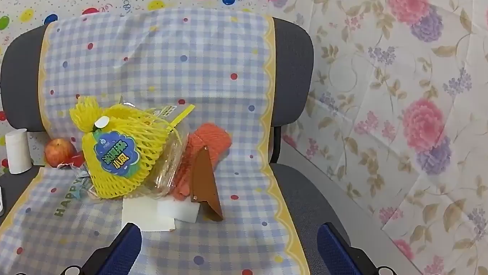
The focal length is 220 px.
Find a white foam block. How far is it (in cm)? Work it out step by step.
Position in the image: (184, 210)
Endpoints: (157, 203), (198, 212)
Apparent size = √((198 - 157)² + (212 - 203)²) = 42 px
Real size ≈ 6.9 cm
Depth = focal length · real size / apparent size = 220 · 6.9 / 42 = 36.1 cm
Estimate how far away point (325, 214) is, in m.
0.401
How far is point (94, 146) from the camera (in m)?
0.252
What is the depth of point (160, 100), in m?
0.459
